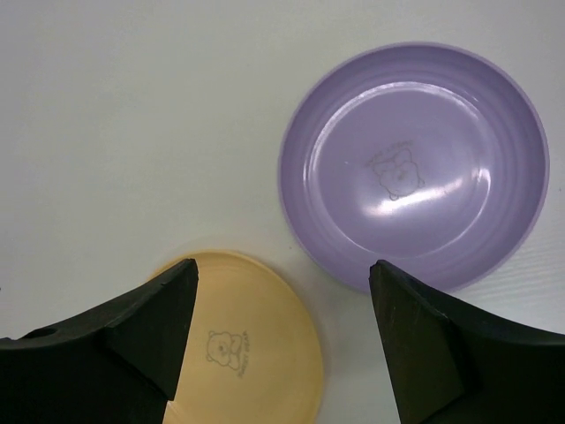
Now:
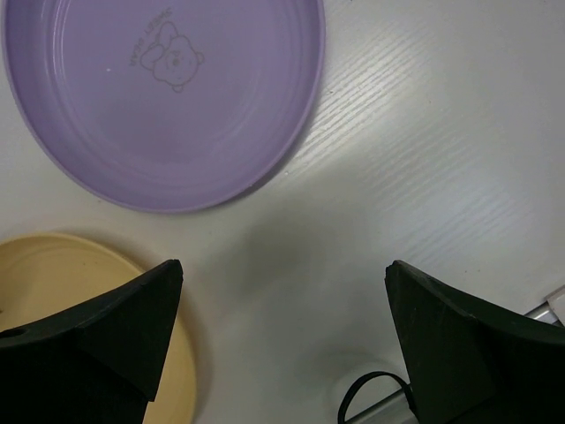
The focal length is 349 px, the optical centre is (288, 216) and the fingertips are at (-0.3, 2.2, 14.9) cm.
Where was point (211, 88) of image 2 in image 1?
[420, 208]
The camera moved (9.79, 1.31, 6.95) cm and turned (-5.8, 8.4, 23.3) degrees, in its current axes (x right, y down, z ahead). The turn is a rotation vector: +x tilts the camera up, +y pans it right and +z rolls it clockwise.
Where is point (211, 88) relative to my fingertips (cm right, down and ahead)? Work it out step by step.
Same point in image 1: (420, 208)
Lens distortion: small
Corrected for the turn = (420, 208) rotated by (5.8, -8.4, -23.3) degrees = (347, 134)
Shift in x = 347 - 211 = 136 px
Pixels from centre = 347 - 288 = 59 px
Depth = (focal length * move right - pixels from centre * move ahead) / shift = (349 * 9.79 - 59 * 6.95) / 136 = (3416.71 - 410.05) / 136 = 3006.66 / 136 = 22.1 cm
Right of the camera = (x - centre x) * depth / focal length = (211 - 288) * 22.1 / 349 = -4.9 cm
Down from the camera = (y - centre y) * depth / focal length = (88 - 216) * 22.1 / 349 = -8.1 cm
From the fingertips = (right, down, depth) - fingertips = (-4.9, -8.1, 22.1) - (-0.3, 2.2, 14.9) = (-4.6, -10.3, 7.2) cm
Would the fingertips close on that exact spot? no
